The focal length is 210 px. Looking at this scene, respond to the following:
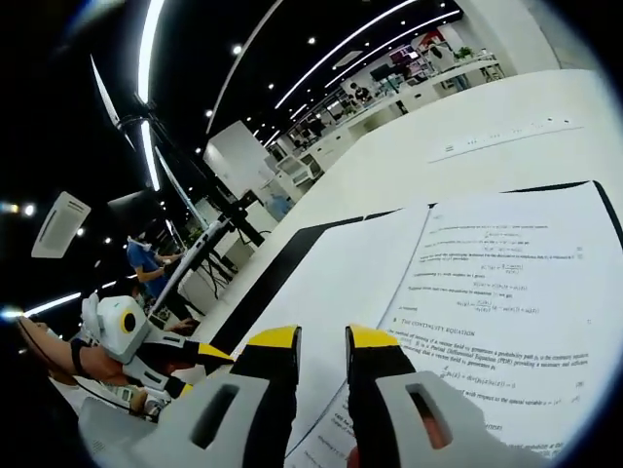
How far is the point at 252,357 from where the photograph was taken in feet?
0.226

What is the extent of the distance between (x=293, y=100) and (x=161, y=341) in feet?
19.543

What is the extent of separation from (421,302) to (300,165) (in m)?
3.151

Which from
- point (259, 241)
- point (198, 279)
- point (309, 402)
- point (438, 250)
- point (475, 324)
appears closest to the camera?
point (475, 324)

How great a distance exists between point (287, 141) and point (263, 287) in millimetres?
5403

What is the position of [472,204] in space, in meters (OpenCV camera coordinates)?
(0.140, -0.032, 0.148)

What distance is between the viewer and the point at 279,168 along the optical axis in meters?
3.225

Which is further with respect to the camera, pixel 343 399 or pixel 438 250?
pixel 438 250

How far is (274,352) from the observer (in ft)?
0.244

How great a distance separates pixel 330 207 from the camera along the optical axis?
41.4cm

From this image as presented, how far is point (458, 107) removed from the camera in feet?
1.242

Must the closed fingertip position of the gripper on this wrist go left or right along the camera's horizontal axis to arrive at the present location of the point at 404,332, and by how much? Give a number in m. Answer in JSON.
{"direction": "right", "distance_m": 0.051}

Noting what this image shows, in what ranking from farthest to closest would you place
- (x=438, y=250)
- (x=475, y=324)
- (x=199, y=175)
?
(x=199, y=175)
(x=438, y=250)
(x=475, y=324)

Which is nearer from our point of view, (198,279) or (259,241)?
(259,241)

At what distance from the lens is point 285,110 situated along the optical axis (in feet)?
15.575

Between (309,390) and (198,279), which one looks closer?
(309,390)

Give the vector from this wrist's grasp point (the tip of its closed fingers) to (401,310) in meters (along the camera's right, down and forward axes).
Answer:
(0.053, -0.012, 0.004)

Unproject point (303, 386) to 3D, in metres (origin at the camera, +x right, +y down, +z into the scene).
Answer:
(-0.012, 0.112, 0.127)

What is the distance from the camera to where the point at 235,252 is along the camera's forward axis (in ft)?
5.768

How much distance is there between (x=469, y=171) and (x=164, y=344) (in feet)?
1.440

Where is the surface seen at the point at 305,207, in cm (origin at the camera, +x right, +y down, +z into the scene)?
(-3.7, -8.5, 54.8)

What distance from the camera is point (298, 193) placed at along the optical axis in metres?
3.407

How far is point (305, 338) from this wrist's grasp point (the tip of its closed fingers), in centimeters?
5.7

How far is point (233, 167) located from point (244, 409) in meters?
4.606

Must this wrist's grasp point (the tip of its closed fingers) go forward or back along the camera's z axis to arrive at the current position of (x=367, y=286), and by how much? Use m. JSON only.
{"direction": "forward", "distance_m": 0.048}

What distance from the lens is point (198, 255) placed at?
41.5 cm

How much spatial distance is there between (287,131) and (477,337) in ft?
18.908
